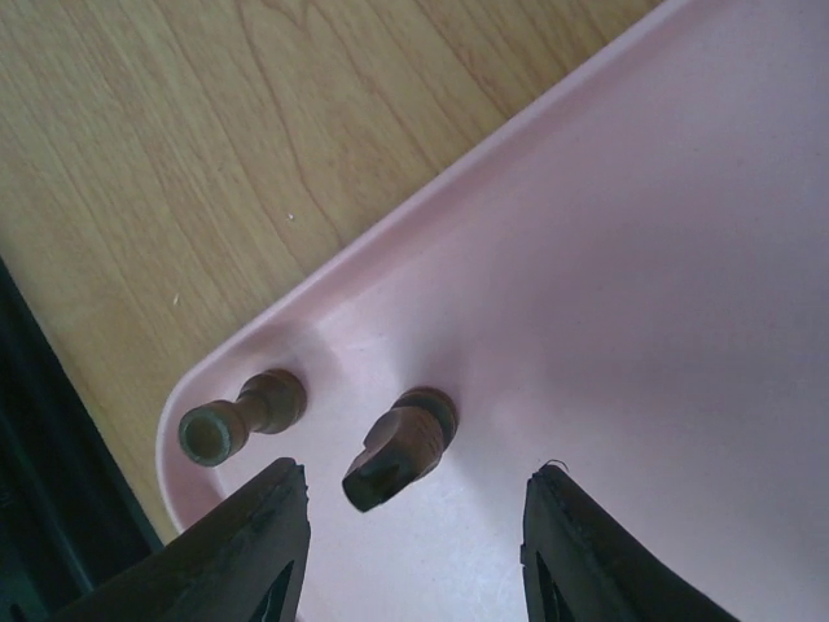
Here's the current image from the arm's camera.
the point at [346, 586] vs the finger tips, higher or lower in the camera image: Lower
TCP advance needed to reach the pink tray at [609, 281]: 3.1 centimeters
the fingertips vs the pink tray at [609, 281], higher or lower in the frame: Lower
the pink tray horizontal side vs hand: Right
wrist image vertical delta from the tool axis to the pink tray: 3.0 centimeters up
